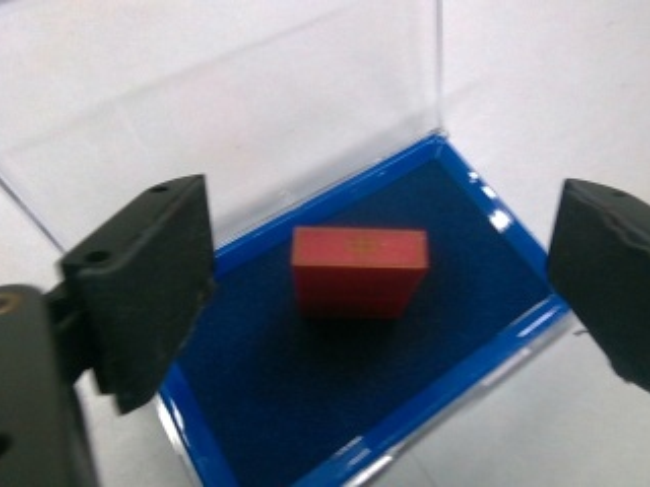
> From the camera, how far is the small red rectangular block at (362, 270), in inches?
4.2
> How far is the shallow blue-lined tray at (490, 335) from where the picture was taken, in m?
0.139
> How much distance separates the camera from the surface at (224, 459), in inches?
4.9
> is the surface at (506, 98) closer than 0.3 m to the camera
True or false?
true
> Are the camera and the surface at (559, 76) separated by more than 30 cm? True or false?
false
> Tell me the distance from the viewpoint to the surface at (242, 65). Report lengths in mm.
210
